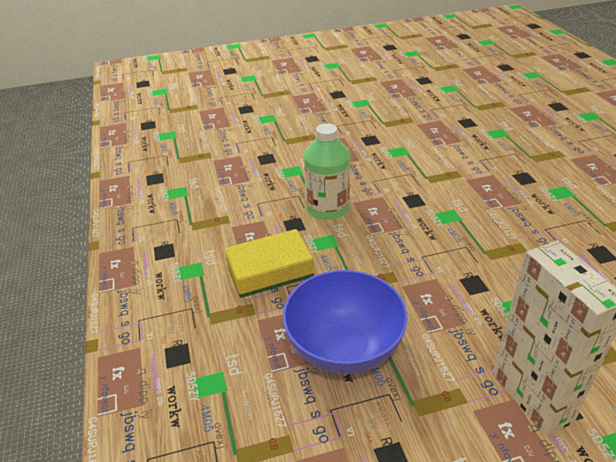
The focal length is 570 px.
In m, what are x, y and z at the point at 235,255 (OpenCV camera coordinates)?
(-0.099, 0.033, 0.778)

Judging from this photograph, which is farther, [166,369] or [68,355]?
[68,355]

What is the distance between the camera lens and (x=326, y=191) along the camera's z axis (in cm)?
85.3

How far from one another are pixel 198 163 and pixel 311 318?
1.431ft

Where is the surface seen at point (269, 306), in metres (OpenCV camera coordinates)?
(-0.051, 0.100, 0.750)

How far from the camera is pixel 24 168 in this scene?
2.176 meters

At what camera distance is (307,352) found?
619 millimetres

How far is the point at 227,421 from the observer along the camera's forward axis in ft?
2.043

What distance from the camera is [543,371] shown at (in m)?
0.566

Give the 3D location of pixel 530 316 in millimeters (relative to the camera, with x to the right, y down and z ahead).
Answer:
(218, 84, 560)

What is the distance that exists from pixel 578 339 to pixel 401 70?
91.6 centimetres

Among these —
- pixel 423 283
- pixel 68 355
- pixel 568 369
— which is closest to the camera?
pixel 568 369

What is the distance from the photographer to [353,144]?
1.057 meters

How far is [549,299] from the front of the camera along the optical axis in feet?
1.723

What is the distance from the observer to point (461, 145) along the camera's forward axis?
1041 millimetres

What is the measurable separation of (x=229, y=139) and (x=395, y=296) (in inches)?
21.17

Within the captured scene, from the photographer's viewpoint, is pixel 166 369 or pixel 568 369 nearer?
pixel 568 369

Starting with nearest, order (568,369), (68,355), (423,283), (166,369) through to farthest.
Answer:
(568,369) < (166,369) < (423,283) < (68,355)

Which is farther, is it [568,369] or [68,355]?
[68,355]

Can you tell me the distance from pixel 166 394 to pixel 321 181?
0.370 meters

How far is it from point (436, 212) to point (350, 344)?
11.79 inches

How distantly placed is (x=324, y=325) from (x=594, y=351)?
0.311 m

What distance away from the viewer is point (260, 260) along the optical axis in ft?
2.522
